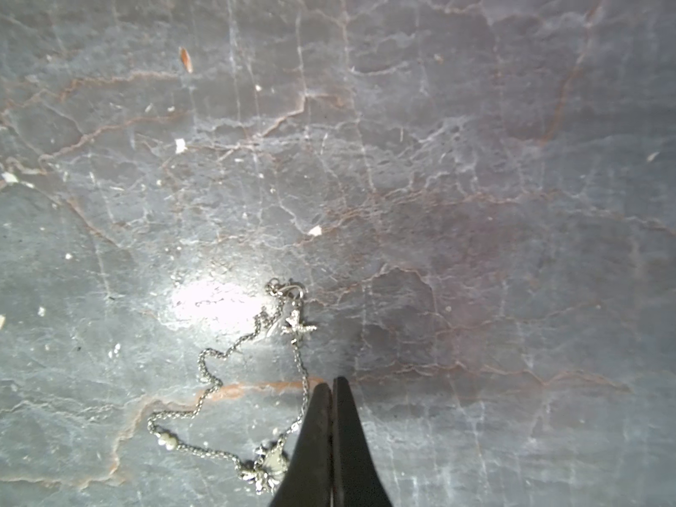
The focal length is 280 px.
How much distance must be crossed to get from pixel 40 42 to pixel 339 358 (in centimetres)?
14.2

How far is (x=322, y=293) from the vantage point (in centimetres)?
10.4

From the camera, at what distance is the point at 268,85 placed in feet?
0.293

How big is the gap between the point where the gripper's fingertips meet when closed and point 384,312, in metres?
0.035

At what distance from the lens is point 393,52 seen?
0.087 meters

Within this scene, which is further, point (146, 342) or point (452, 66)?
point (146, 342)

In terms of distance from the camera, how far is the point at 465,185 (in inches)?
3.74

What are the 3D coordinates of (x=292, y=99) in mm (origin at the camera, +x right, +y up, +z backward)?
(-15, 47, -90)

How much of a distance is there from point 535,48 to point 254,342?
131 millimetres

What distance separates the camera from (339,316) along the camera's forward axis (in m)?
0.106

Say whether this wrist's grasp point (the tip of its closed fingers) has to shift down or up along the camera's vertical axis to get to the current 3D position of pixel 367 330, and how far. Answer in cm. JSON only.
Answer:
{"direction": "up", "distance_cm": 2.2}

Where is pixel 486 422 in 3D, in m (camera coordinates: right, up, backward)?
(0.058, -0.061, -0.114)

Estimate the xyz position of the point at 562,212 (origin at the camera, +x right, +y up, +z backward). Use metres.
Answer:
(0.075, 0.013, -0.096)

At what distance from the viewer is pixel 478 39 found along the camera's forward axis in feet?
0.281

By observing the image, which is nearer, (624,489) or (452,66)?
(452,66)

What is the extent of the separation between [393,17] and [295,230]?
0.225ft

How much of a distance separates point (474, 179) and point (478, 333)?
5.2 cm

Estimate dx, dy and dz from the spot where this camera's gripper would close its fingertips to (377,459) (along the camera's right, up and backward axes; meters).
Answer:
(0.018, -0.030, -0.022)

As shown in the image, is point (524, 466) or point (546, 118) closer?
point (546, 118)

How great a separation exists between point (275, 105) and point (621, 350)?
0.146 m

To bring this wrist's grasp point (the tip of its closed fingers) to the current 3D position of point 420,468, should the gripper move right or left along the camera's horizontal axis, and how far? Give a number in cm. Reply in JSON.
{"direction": "right", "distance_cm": 3.6}

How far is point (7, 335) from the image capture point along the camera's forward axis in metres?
0.110

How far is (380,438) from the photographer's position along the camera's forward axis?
0.116 m

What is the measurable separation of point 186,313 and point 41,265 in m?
0.057

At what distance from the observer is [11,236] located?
0.102m
